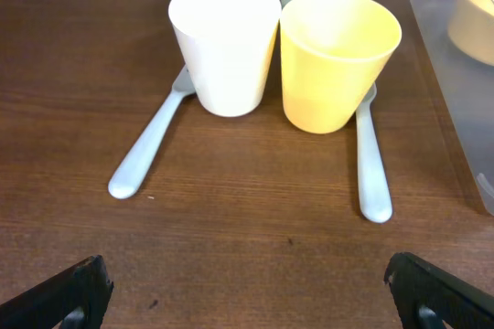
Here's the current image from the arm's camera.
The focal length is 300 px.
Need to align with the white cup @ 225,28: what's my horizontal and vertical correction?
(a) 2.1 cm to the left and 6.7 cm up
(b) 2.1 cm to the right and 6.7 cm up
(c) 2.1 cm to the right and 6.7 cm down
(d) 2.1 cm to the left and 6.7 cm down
a
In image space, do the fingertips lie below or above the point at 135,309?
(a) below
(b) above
b
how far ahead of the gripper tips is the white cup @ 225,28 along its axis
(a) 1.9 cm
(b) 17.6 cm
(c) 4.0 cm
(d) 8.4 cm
b
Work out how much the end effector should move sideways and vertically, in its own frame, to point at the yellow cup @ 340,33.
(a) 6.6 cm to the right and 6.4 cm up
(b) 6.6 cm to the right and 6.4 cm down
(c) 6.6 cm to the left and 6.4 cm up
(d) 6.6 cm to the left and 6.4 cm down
a
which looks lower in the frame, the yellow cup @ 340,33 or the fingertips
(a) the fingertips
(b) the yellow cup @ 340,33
a
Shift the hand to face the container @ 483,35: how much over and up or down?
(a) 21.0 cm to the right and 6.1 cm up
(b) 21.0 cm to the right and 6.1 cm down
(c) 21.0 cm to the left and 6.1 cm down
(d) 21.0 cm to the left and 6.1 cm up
a
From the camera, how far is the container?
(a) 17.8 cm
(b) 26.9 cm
b
